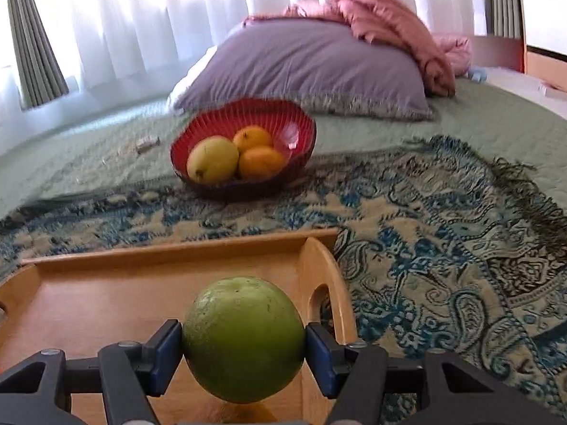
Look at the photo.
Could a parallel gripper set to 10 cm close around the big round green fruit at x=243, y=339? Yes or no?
yes
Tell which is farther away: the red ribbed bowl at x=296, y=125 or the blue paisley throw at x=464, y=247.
red ribbed bowl
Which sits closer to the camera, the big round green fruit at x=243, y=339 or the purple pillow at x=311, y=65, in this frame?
big round green fruit
